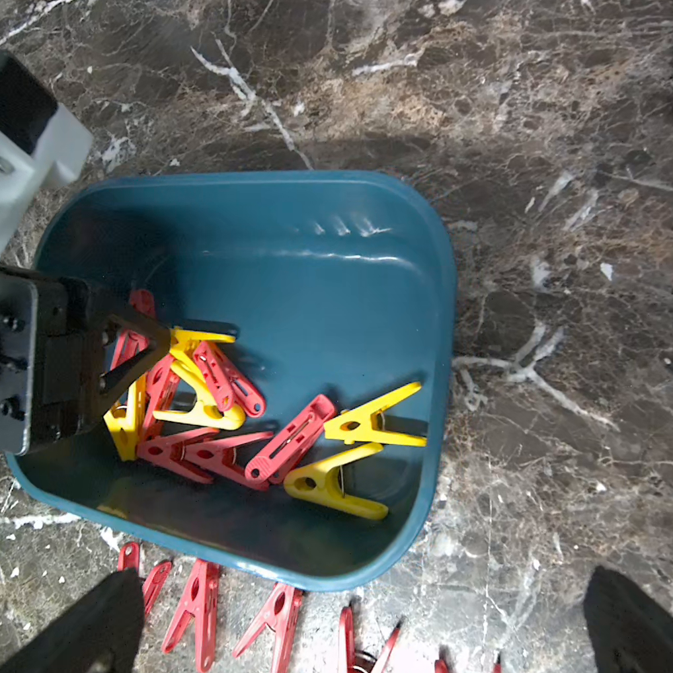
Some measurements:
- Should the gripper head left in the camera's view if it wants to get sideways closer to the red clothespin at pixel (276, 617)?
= yes
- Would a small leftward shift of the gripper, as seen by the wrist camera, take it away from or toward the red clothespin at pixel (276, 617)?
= toward
